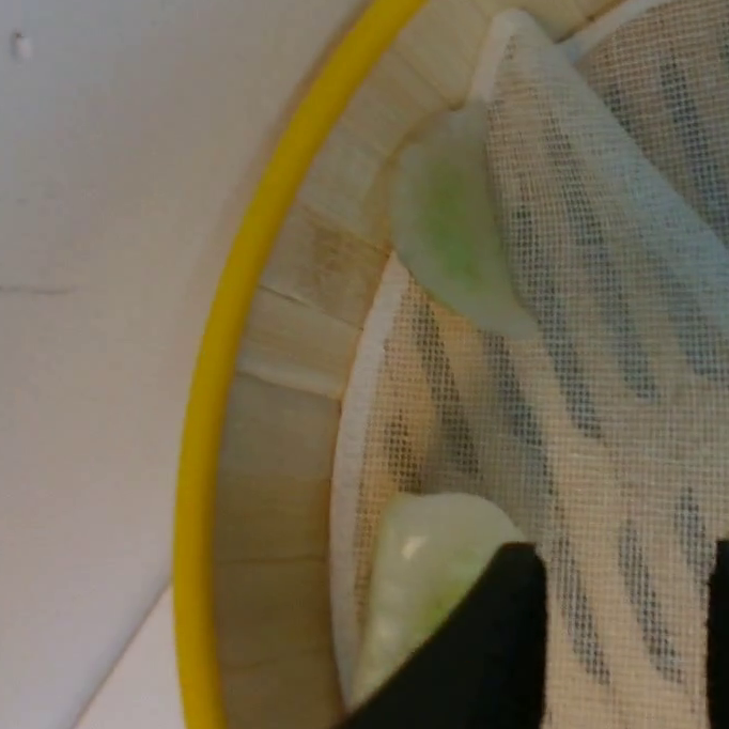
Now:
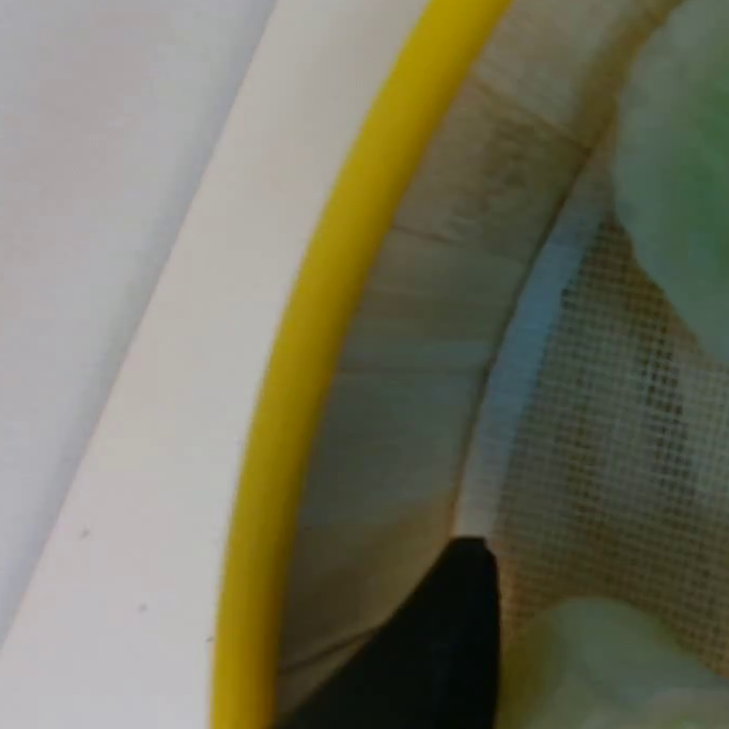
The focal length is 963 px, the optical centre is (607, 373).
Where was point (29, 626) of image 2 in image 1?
[138, 652]
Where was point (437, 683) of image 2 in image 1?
on the gripper
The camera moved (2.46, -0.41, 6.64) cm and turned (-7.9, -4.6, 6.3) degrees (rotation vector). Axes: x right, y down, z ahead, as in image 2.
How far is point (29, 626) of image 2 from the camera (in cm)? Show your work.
Same point in image 1: (138, 652)
Lens distortion: small
Corrected for the turn = (138, 652) rotated by (7.9, 4.6, -6.3) degrees = (267, 548)
Shift in x = 267 - 29 = 238 px
Pixels from centre = 267 - 607 = -340 px
Depth = (focal length × move right - pixels from centre × move ahead) / shift = (963 × 2.46 - (-340) × 6.64) / 238 = (2368.98 - (-2257.6)) / 238 = 4626.58 / 238 = 19.4 cm
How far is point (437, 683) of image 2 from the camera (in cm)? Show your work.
Same point in image 1: it moves with the camera, so can't triangulate
Depth by eye ≈ 8.4 cm
